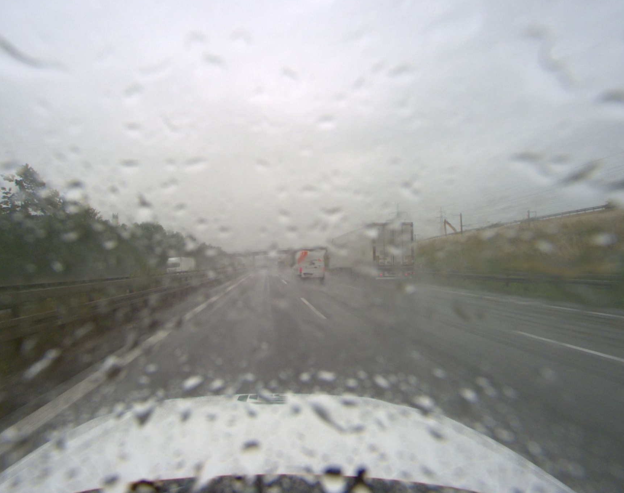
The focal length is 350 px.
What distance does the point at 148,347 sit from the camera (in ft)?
20.1

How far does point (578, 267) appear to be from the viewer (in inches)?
771

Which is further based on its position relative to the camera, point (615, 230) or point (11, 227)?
point (11, 227)

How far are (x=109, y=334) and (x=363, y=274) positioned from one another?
665 inches

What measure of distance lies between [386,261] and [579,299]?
9329mm

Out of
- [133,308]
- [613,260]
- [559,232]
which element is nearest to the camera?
[133,308]

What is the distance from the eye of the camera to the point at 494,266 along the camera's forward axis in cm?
2598

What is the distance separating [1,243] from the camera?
110 feet

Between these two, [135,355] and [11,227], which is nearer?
[135,355]

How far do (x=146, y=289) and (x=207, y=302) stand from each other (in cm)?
256

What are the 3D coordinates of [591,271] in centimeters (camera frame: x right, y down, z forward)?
(1307, 125, 1896)

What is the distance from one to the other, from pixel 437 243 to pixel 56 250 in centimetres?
4626

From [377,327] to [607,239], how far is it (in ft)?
40.8

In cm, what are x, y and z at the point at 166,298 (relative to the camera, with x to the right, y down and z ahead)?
(-551, 191, 1253)

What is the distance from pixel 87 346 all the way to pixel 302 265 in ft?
64.1

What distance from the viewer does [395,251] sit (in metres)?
22.8

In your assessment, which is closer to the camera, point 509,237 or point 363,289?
point 363,289

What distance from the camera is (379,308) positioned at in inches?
878

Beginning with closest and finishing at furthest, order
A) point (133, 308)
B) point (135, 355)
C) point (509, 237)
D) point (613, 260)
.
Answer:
1. point (135, 355)
2. point (133, 308)
3. point (613, 260)
4. point (509, 237)

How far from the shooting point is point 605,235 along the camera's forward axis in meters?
21.8

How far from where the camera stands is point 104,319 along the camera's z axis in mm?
8232

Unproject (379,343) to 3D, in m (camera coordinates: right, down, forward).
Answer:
(3.95, 5.89, 22.10)

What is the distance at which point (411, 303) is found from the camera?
2219cm
